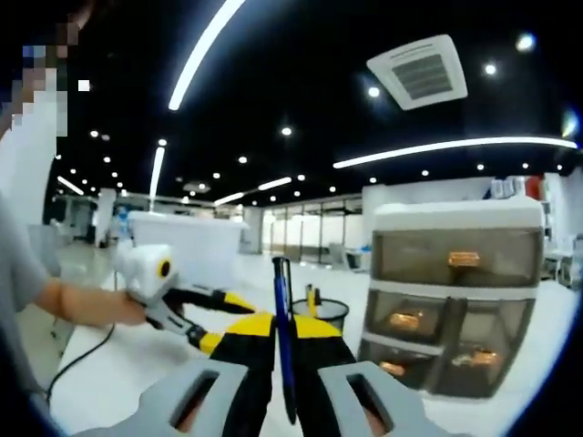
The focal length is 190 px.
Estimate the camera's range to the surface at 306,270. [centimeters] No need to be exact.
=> 111
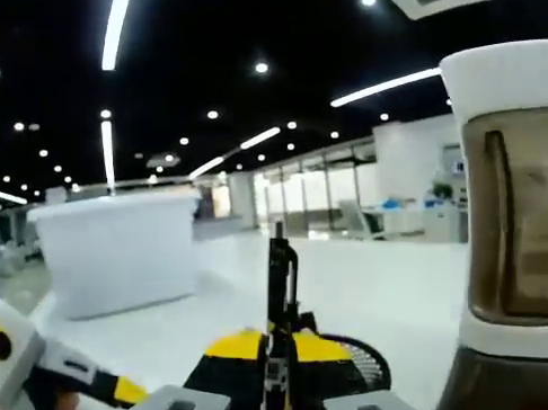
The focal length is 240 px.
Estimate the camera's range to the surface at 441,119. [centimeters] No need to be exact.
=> 353
